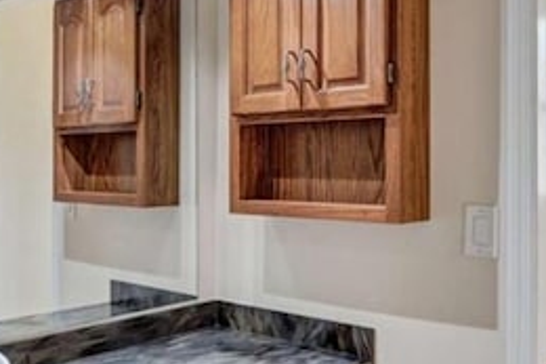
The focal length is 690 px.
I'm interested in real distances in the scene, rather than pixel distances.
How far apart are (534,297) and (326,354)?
23.1 inches

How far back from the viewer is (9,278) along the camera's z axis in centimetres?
173

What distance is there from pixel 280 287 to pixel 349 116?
610 millimetres

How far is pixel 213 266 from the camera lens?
222cm

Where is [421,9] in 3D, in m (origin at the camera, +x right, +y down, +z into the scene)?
(0.36, -0.43, 1.76)

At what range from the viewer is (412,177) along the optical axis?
5.61 ft

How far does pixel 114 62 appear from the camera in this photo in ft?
6.44

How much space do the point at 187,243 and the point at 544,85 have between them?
1118 millimetres

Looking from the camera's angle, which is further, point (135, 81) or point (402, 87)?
point (135, 81)

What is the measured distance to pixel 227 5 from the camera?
2.16m

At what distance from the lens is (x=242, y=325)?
2.15 meters

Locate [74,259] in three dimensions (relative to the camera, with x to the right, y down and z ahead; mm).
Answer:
(-567, 221, 1900)

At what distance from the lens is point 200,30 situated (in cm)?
221

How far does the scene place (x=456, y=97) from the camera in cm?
174

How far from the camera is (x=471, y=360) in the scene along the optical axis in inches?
67.7

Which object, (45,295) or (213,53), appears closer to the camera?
(45,295)

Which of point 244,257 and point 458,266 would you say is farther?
point 244,257

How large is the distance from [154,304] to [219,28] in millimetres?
902

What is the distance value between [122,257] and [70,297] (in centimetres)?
21

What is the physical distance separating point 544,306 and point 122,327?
42.9 inches

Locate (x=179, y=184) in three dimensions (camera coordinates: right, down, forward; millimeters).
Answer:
(-304, 7, 2176)
